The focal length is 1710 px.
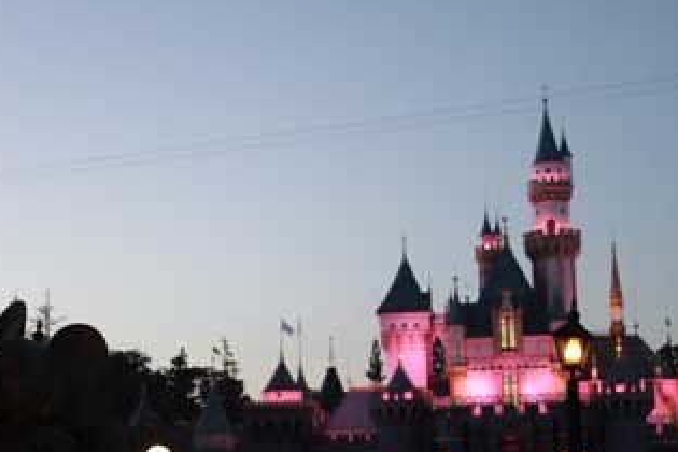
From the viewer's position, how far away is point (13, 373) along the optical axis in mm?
7747

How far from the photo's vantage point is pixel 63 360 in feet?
26.8

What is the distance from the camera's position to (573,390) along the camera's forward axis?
572 inches

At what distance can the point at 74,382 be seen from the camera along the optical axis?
26.8 feet

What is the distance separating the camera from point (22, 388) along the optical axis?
7739mm

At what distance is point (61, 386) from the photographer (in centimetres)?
805

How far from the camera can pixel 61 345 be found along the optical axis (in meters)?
8.15

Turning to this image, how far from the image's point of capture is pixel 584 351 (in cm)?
1498

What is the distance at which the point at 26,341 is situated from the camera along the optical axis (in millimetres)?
7890
